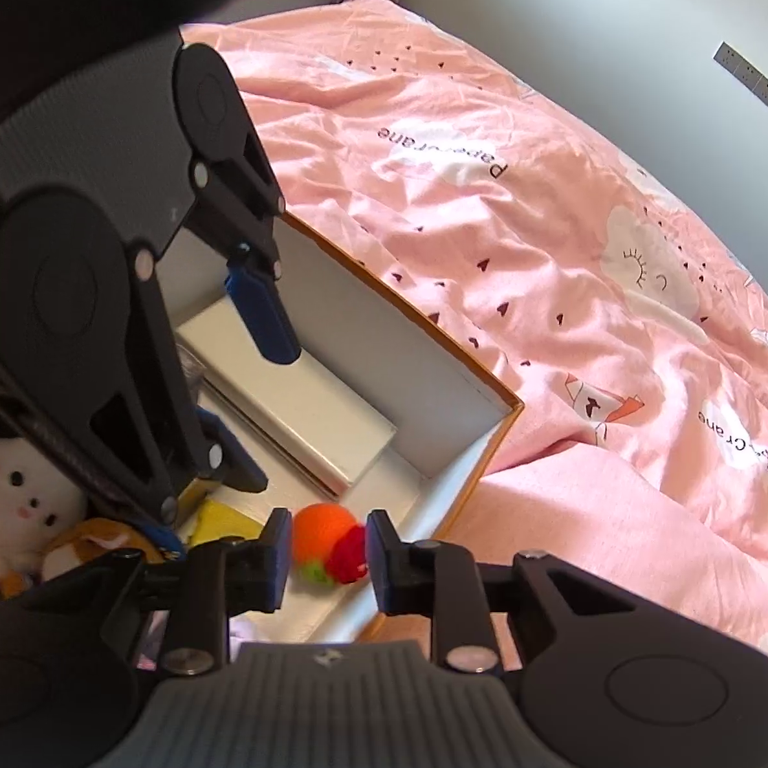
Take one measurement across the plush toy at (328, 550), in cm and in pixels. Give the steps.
Real size ≈ 4.6 cm
Endpoints: (327, 503), (330, 584)
Size in the image = √((330 − 327)² + (584 − 503)²) = 81 px
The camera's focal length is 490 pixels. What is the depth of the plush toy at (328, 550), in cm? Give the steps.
Distance = focal length × real size ÷ size in the image = 490 × 4.6 ÷ 81 = 27.8 cm
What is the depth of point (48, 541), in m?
0.202
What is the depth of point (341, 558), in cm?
25.2
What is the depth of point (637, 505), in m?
0.266
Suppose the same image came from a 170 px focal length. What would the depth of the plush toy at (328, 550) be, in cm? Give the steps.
Distance = focal length × real size ÷ size in the image = 170 × 4.6 ÷ 81 = 9.7 cm
